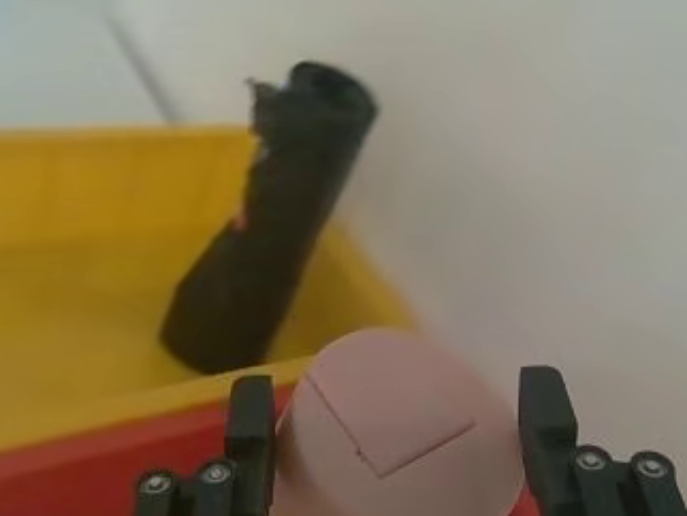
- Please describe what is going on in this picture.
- A pale pink round object with an L-shaped line on its top sits between two black gripper fingers. Behind it, a dark, roll-shaped object with a ragged edge leans in a yellow bin, and something red is in front of the bin. The background is a plain, pale surface.
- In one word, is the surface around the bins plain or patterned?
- Plain
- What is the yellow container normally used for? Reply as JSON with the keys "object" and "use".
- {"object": "yellow container", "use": "holding or storing things"}
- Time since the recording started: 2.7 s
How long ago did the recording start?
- 2.7 seconds ago
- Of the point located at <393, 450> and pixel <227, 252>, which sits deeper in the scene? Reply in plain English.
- It would be pixel <227, 252>.
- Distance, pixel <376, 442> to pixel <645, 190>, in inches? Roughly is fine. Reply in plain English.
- approx 7 inches
